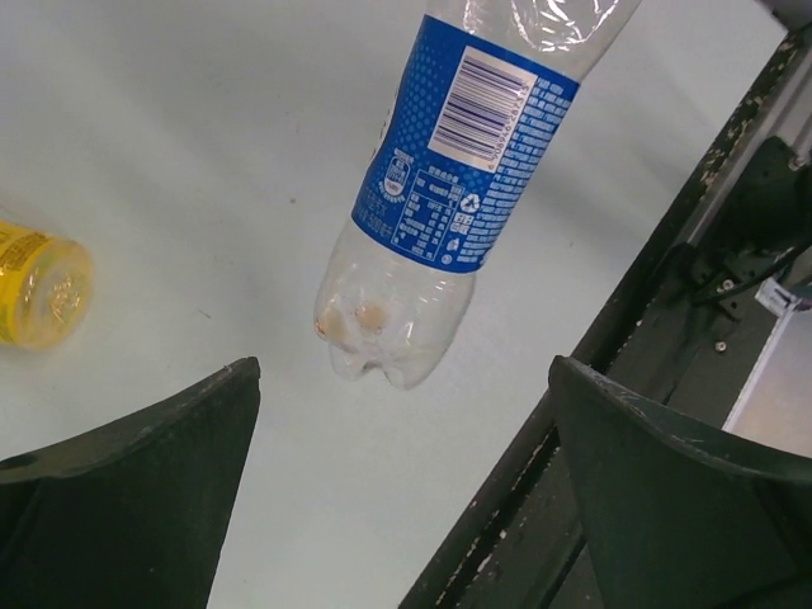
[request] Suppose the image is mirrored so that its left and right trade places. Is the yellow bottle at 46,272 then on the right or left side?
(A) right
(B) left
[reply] (A) right
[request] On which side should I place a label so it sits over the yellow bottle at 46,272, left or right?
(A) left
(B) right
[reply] (A) left
